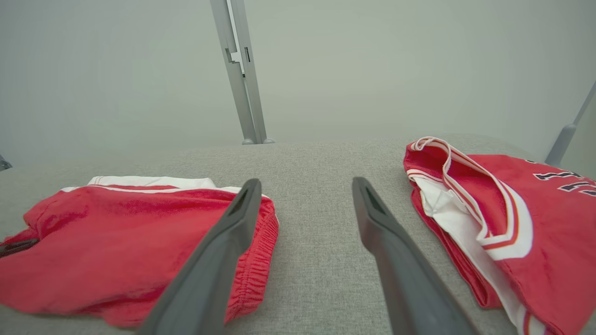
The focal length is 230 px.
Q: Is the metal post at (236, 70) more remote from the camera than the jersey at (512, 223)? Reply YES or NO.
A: YES
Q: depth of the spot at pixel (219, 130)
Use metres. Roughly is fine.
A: about 0.73 metres
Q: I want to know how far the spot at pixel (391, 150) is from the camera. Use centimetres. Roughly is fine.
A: about 36 centimetres
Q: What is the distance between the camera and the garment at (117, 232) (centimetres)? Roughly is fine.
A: about 21 centimetres
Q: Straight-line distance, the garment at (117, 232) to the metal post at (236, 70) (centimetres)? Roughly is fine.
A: about 53 centimetres
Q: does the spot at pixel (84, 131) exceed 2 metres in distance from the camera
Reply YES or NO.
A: NO
